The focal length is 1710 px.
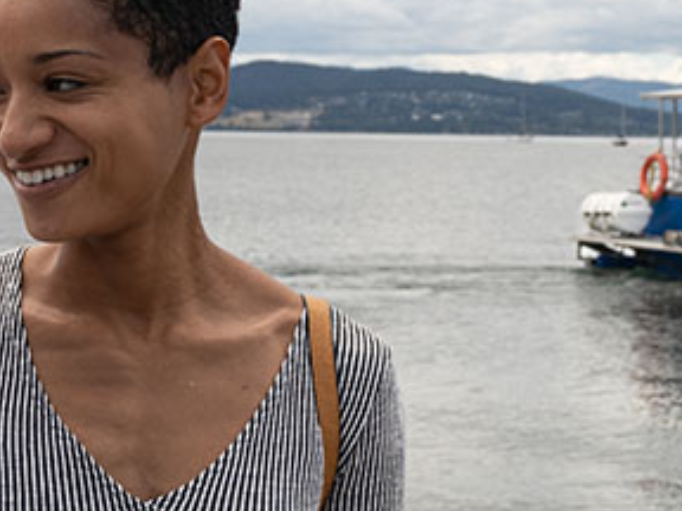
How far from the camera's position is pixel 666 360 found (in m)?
24.2

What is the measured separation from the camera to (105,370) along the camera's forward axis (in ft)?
6.67

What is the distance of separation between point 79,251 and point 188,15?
32 cm

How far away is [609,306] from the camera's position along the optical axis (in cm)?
3095

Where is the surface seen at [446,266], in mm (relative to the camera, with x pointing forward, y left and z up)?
(41715, -2576, -254)

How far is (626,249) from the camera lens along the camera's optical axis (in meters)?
34.2

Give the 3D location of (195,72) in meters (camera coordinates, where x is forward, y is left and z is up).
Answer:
(2.04, 0.17, 0.22)

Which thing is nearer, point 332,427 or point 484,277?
point 332,427

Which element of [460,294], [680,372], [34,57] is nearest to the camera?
[34,57]

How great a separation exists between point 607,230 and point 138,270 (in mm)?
33091

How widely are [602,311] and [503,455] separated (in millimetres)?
13004

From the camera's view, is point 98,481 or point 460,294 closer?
point 98,481

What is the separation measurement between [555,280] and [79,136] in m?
35.1

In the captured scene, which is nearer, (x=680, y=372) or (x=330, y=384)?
(x=330, y=384)

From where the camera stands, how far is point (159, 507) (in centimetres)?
200

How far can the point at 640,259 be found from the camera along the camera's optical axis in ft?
122

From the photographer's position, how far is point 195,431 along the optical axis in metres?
2.03

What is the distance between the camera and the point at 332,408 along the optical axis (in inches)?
81.6

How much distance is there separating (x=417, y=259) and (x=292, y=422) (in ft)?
138

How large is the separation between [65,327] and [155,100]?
11.7 inches

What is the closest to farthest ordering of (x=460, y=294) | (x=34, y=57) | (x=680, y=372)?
(x=34, y=57) → (x=680, y=372) → (x=460, y=294)

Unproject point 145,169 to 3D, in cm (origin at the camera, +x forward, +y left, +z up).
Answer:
(197, 22, 10)

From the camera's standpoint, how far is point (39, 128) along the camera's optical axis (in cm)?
192
